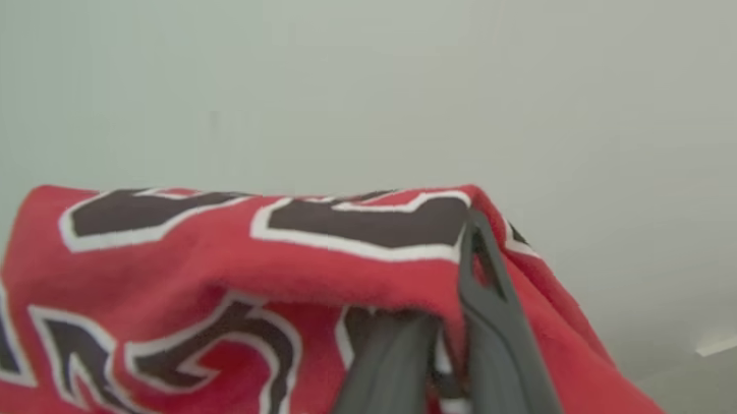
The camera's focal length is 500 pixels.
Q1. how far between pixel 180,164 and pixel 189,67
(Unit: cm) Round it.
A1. 9

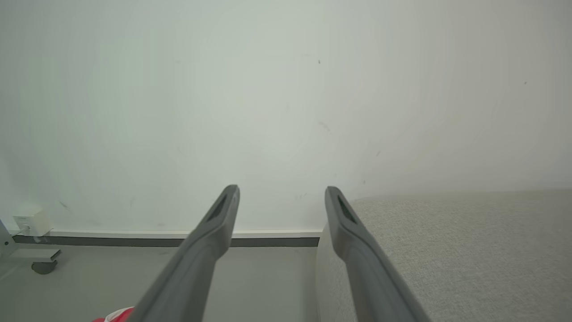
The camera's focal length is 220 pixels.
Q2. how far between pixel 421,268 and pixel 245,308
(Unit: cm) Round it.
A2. 49

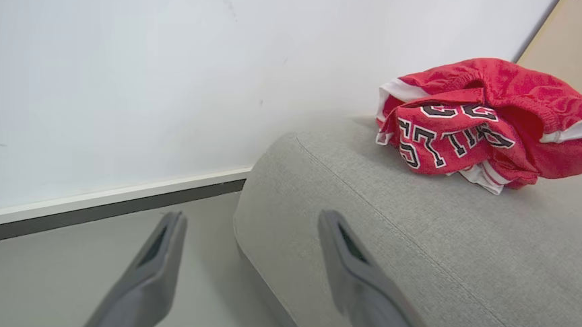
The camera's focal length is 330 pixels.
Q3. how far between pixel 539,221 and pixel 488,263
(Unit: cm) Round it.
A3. 13

